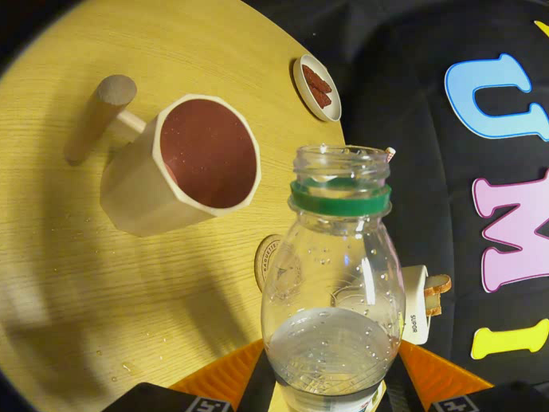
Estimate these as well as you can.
Of the spot at (x=207, y=61) and the spot at (x=150, y=268), the camera is closer to the spot at (x=150, y=268).
Measured from the camera, the spot at (x=489, y=347) is 0.46m away.
From the lens, the spot at (x=349, y=106) is about 0.71m away.
From the camera's viewpoint, the farther of the spot at (x=425, y=123) and the spot at (x=386, y=310) is the spot at (x=425, y=123).
The estimated distance from the spot at (x=489, y=347) to the spot at (x=349, y=106) is 0.95m.
The distance between the lens and the spot at (x=267, y=66) is 0.46m.
The straight-line distance between the spot at (x=386, y=310) and the spot at (x=207, y=61) is 0.42m.
